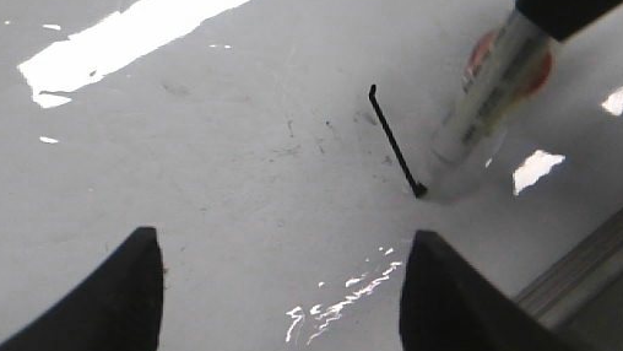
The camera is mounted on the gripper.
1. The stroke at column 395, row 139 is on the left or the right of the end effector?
From what I can see, right.
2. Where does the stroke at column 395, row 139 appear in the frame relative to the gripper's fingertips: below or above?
In the frame, the stroke at column 395, row 139 is above the gripper's fingertips.
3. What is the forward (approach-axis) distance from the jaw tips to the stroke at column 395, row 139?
Still 14.1 cm.
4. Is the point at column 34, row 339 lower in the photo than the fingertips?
Yes.
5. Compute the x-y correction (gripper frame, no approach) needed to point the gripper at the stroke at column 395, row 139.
Move 5.1 cm to the right and 3.6 cm down.
